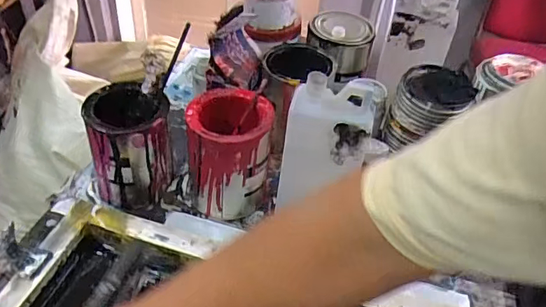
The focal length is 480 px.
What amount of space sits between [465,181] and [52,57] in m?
1.344

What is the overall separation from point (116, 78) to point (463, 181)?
6.685ft

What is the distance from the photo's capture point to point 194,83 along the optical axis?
2.715ft

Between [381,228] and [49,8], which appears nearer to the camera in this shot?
[381,228]

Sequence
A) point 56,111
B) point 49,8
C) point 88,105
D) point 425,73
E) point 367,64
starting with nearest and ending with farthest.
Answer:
point 88,105 → point 425,73 → point 367,64 → point 56,111 → point 49,8

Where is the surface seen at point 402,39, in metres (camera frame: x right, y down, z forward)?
(0.203, -0.178, 0.755)

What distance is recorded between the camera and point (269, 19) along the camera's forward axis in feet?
2.479

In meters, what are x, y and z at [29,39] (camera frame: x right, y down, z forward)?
(-0.675, -0.316, 1.319)

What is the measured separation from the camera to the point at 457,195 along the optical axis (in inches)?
10.48

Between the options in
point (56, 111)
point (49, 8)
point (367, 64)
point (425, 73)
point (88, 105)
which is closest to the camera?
point (88, 105)

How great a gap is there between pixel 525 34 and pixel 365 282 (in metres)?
2.047

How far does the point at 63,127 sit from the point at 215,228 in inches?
26.95

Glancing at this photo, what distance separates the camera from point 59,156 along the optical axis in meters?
1.168

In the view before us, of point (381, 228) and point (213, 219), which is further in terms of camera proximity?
point (213, 219)

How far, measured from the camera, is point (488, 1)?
6.095 feet

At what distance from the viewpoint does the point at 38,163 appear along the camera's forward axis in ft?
3.958

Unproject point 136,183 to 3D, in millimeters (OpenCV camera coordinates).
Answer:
(-184, 40, 646)

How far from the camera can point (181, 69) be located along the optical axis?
3.123ft

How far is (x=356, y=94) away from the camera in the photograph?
54.4 centimetres

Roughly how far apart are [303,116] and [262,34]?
265 millimetres

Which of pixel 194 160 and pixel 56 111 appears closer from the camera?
pixel 194 160

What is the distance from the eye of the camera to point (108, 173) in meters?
0.634

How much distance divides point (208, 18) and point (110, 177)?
1.702m
